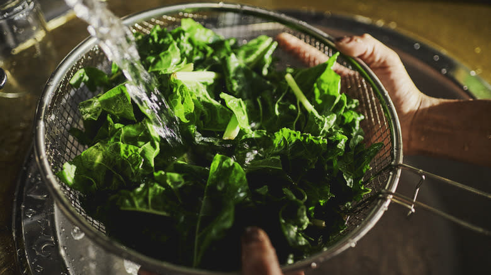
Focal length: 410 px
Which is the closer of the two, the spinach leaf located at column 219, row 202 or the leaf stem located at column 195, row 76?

the spinach leaf

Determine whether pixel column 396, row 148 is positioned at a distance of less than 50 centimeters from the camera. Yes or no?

yes

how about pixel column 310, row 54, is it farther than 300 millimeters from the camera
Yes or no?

yes

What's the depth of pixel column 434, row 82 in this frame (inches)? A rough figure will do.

roughly 15 inches

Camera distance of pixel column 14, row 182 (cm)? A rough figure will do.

roughly 31 centimeters

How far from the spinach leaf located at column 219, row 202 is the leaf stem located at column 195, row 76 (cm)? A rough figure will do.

roughly 10 centimeters

